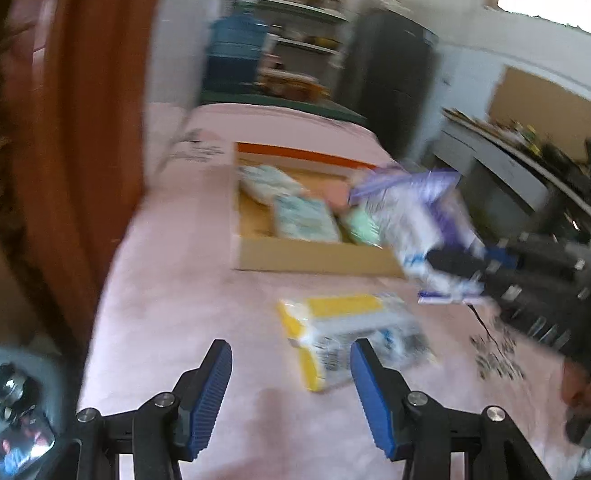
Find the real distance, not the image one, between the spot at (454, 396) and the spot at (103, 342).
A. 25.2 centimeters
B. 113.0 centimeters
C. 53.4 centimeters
A.
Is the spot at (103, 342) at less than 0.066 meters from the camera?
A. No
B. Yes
A.
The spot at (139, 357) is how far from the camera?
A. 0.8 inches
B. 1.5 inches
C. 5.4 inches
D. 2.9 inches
C.
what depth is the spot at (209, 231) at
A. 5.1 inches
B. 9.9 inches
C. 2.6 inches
B.
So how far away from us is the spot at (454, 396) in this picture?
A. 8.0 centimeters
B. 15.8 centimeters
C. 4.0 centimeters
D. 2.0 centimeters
B.
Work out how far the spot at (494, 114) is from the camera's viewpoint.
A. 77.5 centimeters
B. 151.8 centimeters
B.
